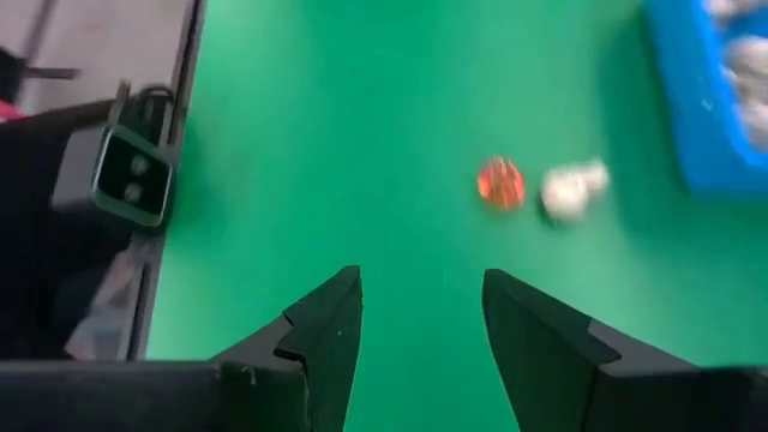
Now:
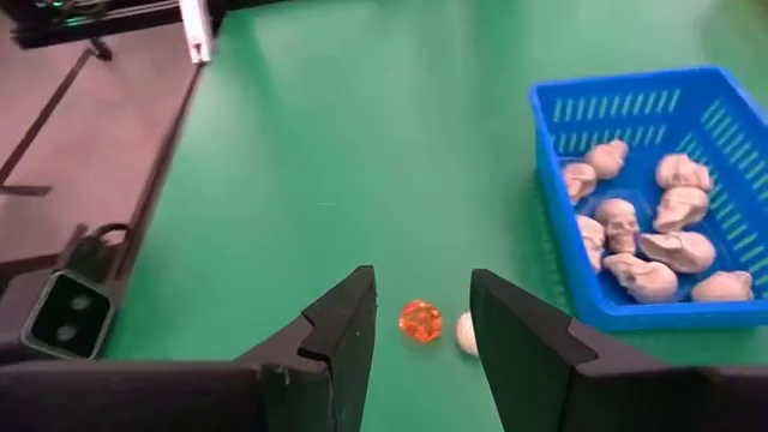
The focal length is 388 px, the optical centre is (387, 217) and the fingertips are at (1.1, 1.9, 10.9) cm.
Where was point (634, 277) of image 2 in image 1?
out of view
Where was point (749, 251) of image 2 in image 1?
out of view
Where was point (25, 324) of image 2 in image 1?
[93, 183]
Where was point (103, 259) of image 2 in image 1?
[152, 123]
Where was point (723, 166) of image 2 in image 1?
out of view
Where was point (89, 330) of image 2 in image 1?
[152, 194]
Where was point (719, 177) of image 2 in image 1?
out of view
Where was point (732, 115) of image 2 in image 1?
out of view
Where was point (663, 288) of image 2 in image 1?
out of view
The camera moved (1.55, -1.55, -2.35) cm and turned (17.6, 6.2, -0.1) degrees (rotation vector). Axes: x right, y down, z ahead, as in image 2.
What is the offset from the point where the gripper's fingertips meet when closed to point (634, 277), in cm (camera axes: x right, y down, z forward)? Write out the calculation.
In image 1: out of view, so can't triangulate
Depth by eye ≈ 20.3 cm
Right of the camera ≈ 13.1 cm
Down from the camera ≈ 3.2 cm
From the fingertips = (right, down, depth) - fingertips = (13.1, 3.2, 20.3) - (1.1, 1.9, 10.9) = (12.0, 1.3, 9.4) cm
Is that point where the fingertips would close? no
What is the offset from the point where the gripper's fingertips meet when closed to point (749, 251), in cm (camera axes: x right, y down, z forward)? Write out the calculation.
In image 1: out of view, so can't triangulate
Depth by eye ≈ 20.4 cm
Right of the camera ≈ 19.3 cm
Down from the camera ≈ 1.8 cm
From the fingertips = (right, down, depth) - fingertips = (19.3, 1.8, 20.4) - (1.1, 1.9, 10.9) = (18.2, -0.1, 9.5) cm
Is that point where the fingertips would close? no
